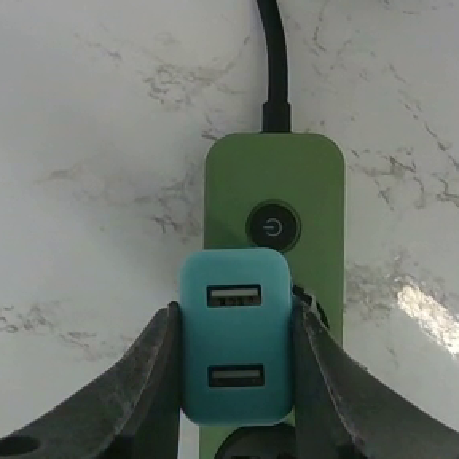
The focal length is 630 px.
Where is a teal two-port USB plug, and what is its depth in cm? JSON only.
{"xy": [238, 335], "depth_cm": 13.8}
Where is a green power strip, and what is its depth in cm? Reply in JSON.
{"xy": [274, 176], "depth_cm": 20.1}
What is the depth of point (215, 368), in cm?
13.7
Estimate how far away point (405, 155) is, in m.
0.227
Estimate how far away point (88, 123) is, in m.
0.236
